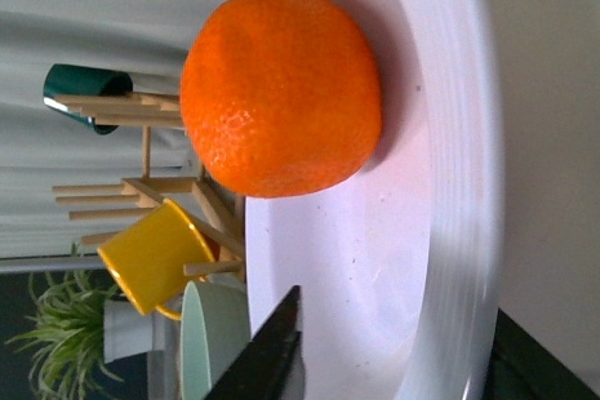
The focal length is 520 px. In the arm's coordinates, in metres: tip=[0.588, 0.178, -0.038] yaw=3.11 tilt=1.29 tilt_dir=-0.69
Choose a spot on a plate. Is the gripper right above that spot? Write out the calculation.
Plate: pixel (390, 250)
Going straight down, the gripper lands at: (561, 292)
Error right in the picture ~ -0.076 m
Error up in the picture ~ 0.008 m
Picture right, in the arm's axes = (cos(yaw), sin(yaw)) = (cos(3.11), sin(3.11)) = (-1.000, 0.032)
Picture up, in the arm's axes = (-sin(yaw), cos(yaw)) = (-0.032, -1.000)
Move = error right * picture right + error up * picture up = -0.076 * (-1.000, 0.032) + 0.008 * (-0.032, -1.000) = (0.076, -0.010) m
Target = tip + move = (0.588, 0.178) + (0.076, -0.010) = (0.664, 0.168) m
Distance to move = sqrt(0.076**2 + (-0.010)**2) = 0.077 m
Lined up (within 0.02 m)? 0.077 >= 0.02, so no
